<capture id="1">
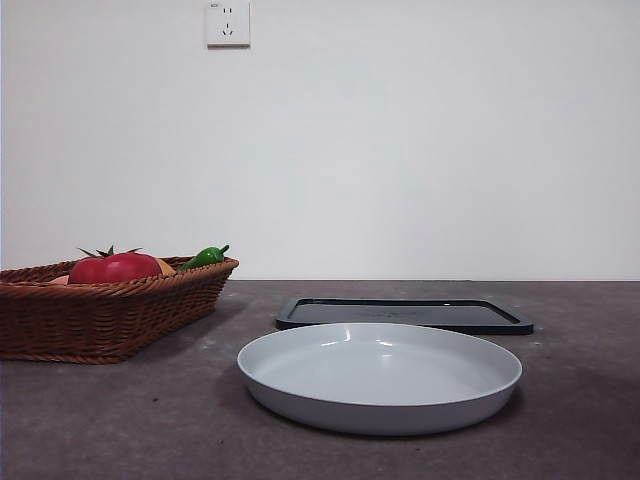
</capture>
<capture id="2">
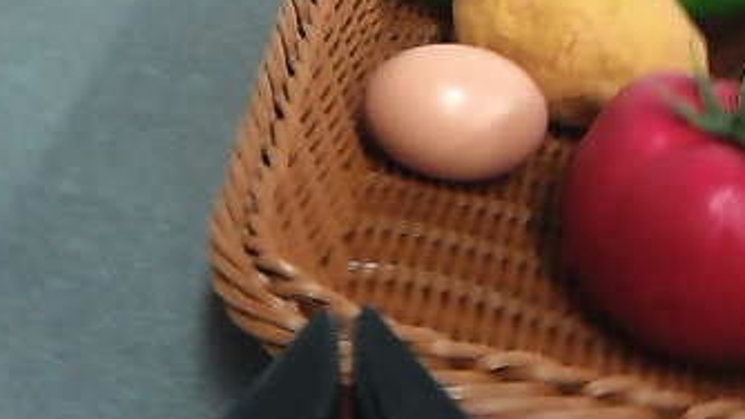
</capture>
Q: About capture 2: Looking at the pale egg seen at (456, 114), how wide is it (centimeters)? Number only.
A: 6.0
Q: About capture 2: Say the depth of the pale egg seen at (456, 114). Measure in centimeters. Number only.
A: 30.7
